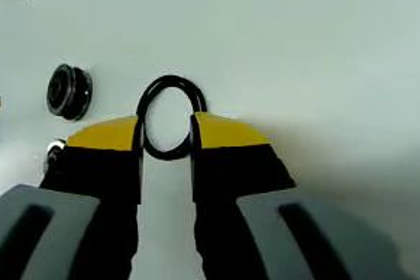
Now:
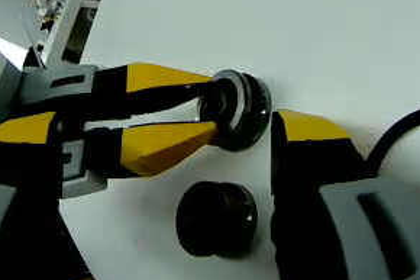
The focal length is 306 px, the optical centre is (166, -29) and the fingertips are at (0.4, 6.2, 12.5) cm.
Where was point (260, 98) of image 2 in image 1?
[83, 83]
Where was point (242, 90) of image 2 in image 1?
[70, 77]
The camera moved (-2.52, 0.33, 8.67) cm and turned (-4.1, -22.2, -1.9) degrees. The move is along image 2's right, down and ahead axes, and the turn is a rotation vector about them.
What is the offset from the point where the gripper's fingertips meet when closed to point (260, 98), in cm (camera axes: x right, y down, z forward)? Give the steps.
Match in image 1: (83, 83)
Lens distortion: too large to triangulate
Depth ≈ 13.6 cm
Right of the camera ≈ 4.6 cm
Down from the camera ≈ 6.2 cm
Offset = (right, down, depth) - fingertips = (4.6, 6.2, 13.6) - (0.4, 6.2, 12.5) = (4.2, 0.0, 1.1) cm
Would the fingertips close on that exact spot? maybe
